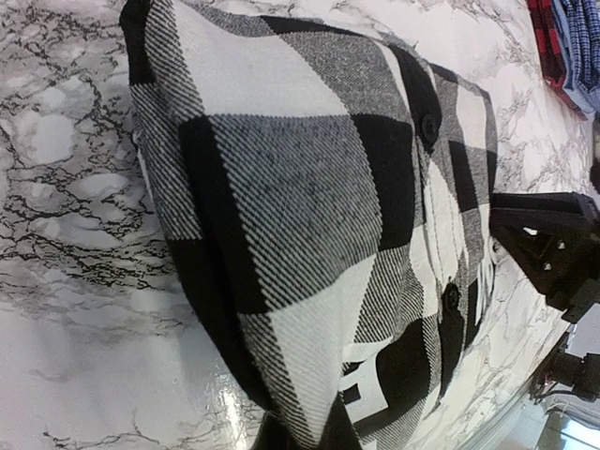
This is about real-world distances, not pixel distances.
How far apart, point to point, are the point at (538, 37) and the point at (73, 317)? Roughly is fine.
566 mm.

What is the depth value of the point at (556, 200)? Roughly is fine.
193 mm.

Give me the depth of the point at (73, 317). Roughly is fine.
111 mm.

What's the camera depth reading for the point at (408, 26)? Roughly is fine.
185 mm.

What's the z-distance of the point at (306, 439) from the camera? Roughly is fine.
64 mm.

